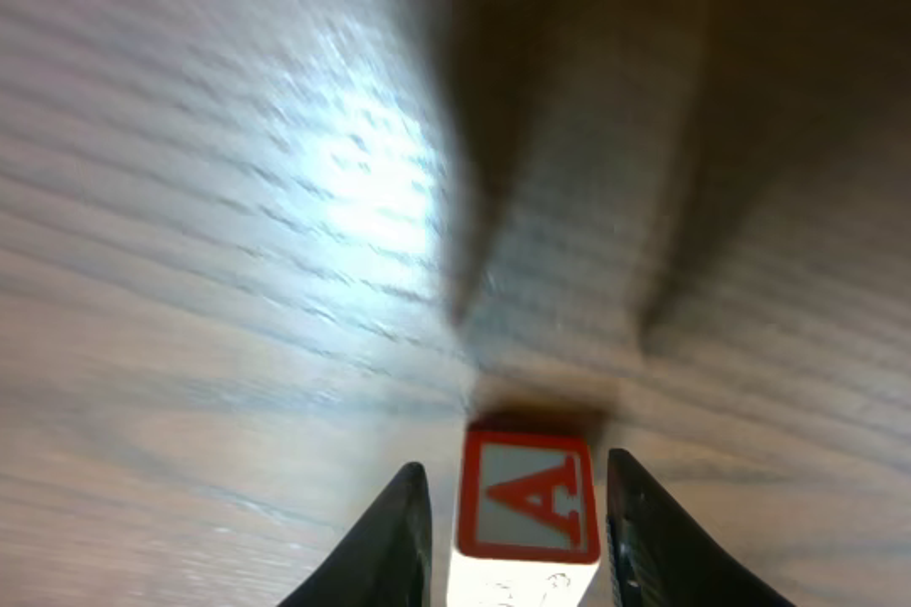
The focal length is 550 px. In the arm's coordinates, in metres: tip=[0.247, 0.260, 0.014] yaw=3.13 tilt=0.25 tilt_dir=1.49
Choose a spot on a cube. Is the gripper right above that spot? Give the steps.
Cube: at (527, 531)
Where the gripper would land: (503, 385)
Error right in the picture ≈ 0.005 m
Error up in the picture ≈ -0.011 m
Picture right, in the arm's axes = (cos(yaw), sin(yaw)) = (cos(3.13), sin(3.13)) = (-1.000, 0.012)
Picture up, in the arm's axes = (-sin(yaw), cos(yaw)) = (-0.012, -1.000)
Move = error right × picture right + error up × picture up = 0.005 × (-1.000, 0.012) + (-0.011) × (-0.012, -1.000) = (-0.005, 0.011) m
New position = tip + move = (0.247, 0.260) + (-0.005, 0.011) = (0.242, 0.271) m
Length of the move = √((-0.005)² + 0.011²) = 0.012 m
Lined up (within 0.02 m)? 0.012 < 0.02, so yes
